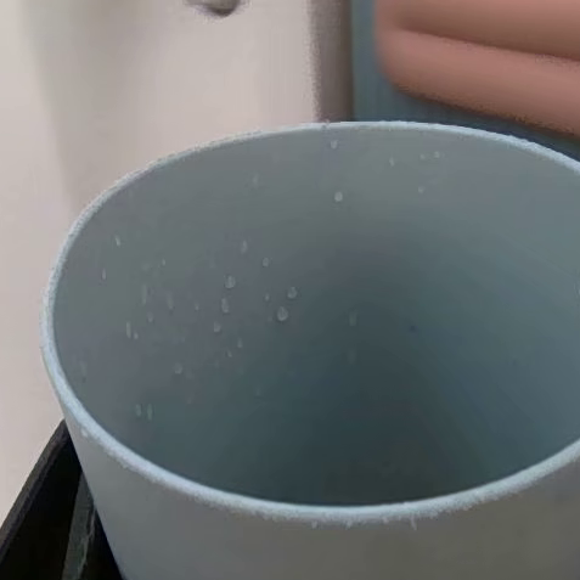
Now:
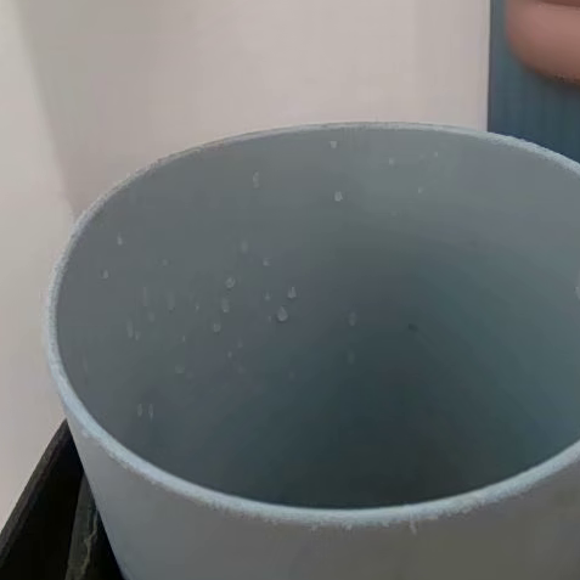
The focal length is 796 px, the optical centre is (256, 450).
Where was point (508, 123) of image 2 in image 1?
hidden
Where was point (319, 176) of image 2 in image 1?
moved
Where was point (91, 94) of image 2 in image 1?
[94, 163]
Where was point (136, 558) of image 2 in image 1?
on the gripper
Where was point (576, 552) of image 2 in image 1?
on the gripper
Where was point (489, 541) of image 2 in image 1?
on the gripper
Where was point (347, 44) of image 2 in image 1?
[235, 129]
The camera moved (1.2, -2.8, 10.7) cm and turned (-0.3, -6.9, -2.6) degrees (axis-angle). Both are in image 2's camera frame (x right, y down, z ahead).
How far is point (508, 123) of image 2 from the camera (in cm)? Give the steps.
Same point in image 1: hidden, so can't triangulate
Depth ≈ 128.7 cm
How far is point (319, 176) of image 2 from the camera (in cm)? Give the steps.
Same point in image 1: it moved, so can't triangulate
Depth ≈ 11.4 cm
